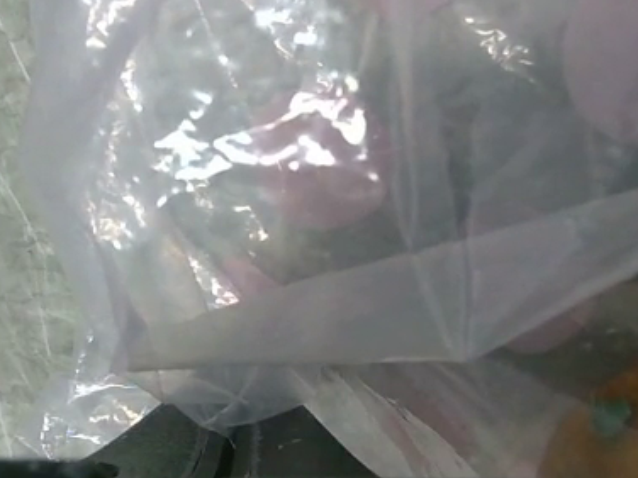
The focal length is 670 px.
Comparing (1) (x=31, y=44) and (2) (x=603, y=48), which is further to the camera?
(1) (x=31, y=44)

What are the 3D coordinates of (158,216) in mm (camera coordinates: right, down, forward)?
(-34, -5, 141)

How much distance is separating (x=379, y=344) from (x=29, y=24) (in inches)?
3.71

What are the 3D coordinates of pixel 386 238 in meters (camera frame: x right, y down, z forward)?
(0.012, 0.000, 0.124)

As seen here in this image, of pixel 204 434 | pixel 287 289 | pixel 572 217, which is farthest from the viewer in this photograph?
pixel 287 289

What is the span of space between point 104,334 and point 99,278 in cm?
1.8

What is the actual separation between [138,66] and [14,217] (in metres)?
0.058

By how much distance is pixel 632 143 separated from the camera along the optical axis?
0.337ft

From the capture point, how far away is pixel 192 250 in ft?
0.466

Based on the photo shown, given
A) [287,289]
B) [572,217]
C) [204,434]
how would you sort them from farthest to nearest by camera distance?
[287,289]
[572,217]
[204,434]

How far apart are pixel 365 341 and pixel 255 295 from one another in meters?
0.025

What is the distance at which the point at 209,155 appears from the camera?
129mm

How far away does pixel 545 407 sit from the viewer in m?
0.127

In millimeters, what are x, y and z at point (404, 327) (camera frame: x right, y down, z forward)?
(17, 18, 131)

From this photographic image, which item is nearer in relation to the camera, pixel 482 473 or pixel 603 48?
pixel 603 48

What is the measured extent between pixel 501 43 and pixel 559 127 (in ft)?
0.052

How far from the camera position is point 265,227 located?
0.435ft

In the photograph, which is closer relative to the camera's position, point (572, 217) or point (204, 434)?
point (204, 434)

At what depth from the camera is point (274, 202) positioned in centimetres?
12.9

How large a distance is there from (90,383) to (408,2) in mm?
132

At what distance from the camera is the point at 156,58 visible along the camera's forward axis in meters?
0.122

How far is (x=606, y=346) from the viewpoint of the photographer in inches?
4.69

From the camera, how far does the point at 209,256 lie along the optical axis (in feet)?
0.463
